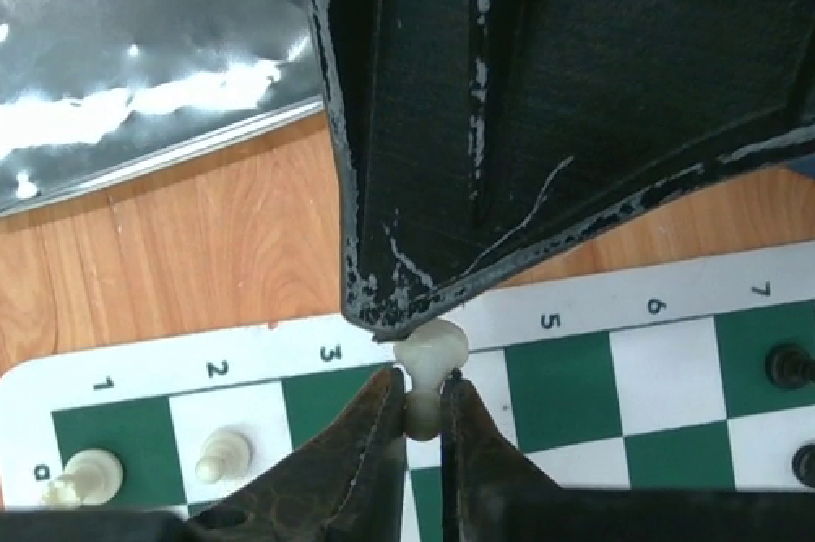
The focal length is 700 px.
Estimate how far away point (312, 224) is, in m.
0.23
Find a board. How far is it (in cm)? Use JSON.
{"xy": [612, 369], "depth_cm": 23.7}
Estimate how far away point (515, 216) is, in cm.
10.2
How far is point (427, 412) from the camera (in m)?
0.14
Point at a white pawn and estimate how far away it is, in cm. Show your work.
Location: (86, 486)
Edges: (56, 477), (122, 477)
Span in pixels = 122 - 56 = 66 px
Actual span ~ 2.0 cm
Distance from the camera = focal length * actual span / span in pixels = 700 * 2.0 / 66 = 21.2 cm
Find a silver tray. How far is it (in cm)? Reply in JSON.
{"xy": [68, 49], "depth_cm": 22.2}
